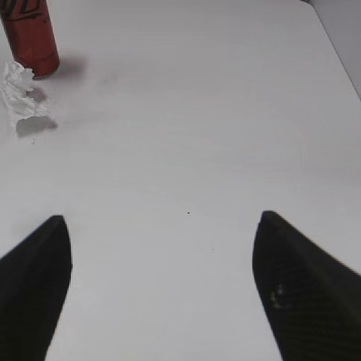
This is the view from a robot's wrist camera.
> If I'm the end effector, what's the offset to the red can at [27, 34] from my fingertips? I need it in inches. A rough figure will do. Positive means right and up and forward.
-6, 1, 14
